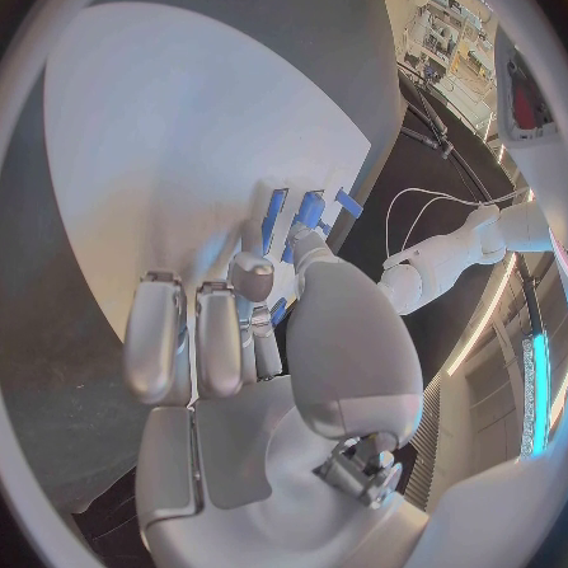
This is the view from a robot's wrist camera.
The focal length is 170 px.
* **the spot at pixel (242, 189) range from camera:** 10.4 cm
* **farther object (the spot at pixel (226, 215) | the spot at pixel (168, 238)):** the spot at pixel (226, 215)
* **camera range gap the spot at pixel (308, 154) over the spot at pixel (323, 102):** 2.8 cm
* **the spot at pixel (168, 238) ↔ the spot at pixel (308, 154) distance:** 12.7 cm
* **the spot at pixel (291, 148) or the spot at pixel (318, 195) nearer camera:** the spot at pixel (291, 148)
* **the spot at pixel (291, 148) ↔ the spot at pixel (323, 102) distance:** 4.6 cm
